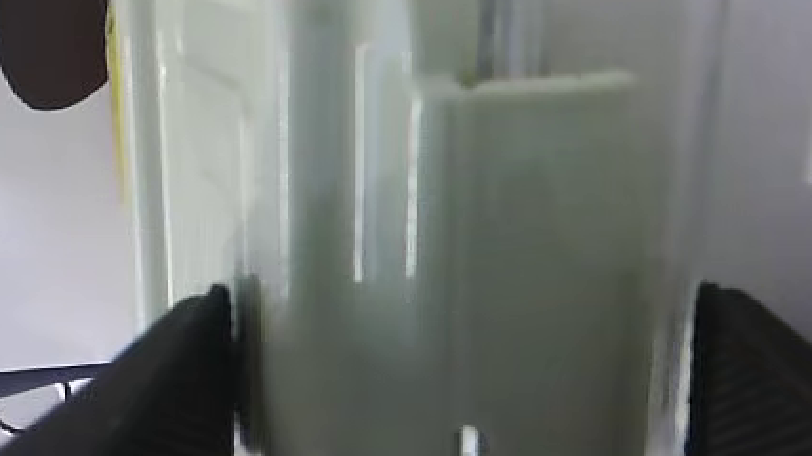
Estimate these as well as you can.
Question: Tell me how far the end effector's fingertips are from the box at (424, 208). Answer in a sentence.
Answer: From the fingertips, the distance to the box at (424, 208) comes to 4.3 cm.

